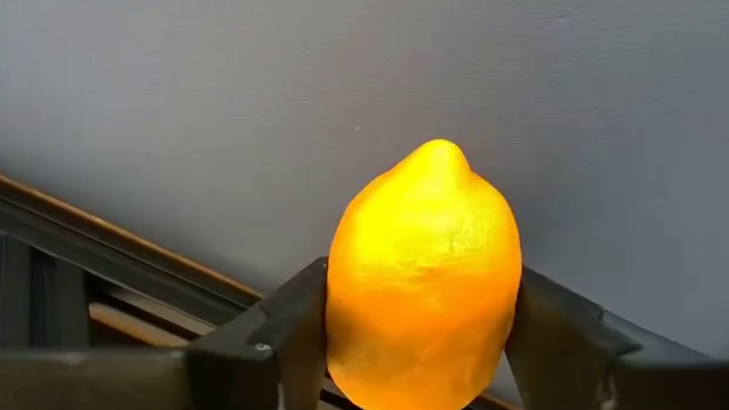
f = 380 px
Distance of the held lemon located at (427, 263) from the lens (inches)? 3.1 inches
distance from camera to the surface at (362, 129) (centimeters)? 10.5 centimeters
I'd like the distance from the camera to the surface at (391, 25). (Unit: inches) 3.6 inches
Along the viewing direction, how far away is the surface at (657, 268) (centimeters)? 11.0 centimeters
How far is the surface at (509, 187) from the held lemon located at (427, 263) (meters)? 0.043 meters
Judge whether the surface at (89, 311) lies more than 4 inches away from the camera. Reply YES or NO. YES
